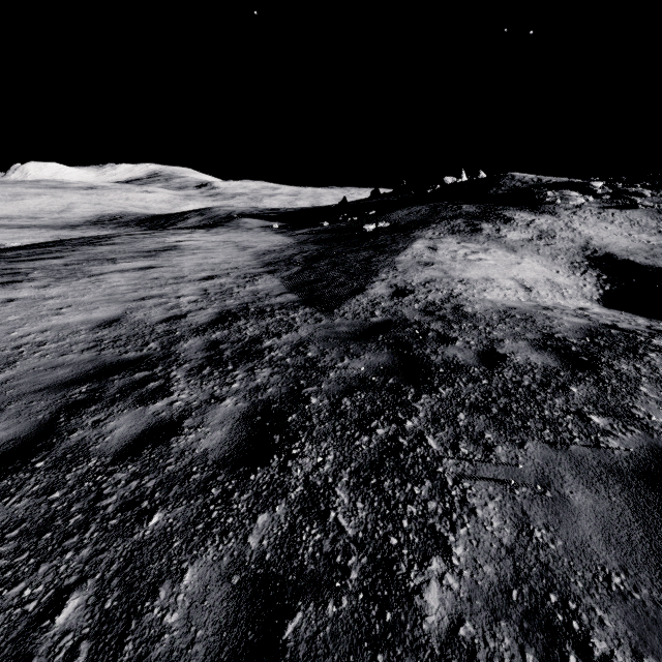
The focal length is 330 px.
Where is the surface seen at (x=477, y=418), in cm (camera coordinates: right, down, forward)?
(140, 84, 317)

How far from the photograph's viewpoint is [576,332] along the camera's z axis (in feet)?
17.5

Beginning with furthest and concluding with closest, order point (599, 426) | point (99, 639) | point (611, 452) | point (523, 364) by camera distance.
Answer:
1. point (523, 364)
2. point (599, 426)
3. point (611, 452)
4. point (99, 639)

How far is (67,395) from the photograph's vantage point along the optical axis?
12.7 ft

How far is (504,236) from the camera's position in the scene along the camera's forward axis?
54.0 feet

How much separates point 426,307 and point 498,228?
1406 centimetres

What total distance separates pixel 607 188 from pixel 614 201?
2.80 m

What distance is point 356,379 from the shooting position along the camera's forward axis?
159 inches

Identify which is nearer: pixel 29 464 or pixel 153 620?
pixel 153 620

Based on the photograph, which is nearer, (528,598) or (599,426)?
(528,598)

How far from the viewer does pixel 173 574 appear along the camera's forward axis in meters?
1.88

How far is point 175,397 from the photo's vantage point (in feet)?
12.4

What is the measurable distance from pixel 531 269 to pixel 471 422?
10.8 metres

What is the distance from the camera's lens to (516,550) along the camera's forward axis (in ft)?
6.31

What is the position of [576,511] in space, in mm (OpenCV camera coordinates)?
(1599, 1175, 2154)

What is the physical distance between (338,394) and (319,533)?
68.0 inches

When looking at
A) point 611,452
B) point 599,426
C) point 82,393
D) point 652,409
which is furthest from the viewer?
point 82,393

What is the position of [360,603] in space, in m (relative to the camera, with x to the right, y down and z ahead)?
(0.15, 1.40, 1.70)

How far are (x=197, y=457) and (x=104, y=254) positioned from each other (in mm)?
13687

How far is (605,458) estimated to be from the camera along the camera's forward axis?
2.60m

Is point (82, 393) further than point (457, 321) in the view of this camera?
No

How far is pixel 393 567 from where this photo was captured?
6.12 feet

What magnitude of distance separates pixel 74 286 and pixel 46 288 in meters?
0.60
